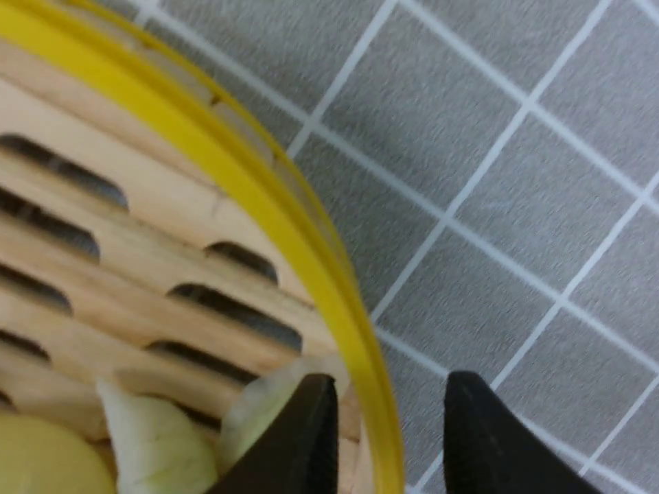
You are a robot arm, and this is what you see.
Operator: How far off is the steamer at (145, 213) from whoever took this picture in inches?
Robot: From where the picture was taken, the steamer at (145, 213) is about 6 inches away.
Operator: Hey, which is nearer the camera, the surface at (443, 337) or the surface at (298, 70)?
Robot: Between the surface at (443, 337) and the surface at (298, 70), the one more in the foreground is the surface at (298, 70).
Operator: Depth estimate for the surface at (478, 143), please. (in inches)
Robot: The camera is separated from the surface at (478, 143) by 7 inches.
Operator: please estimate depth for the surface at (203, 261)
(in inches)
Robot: Along the camera's viewing axis, the surface at (203, 261) is 6 inches out.
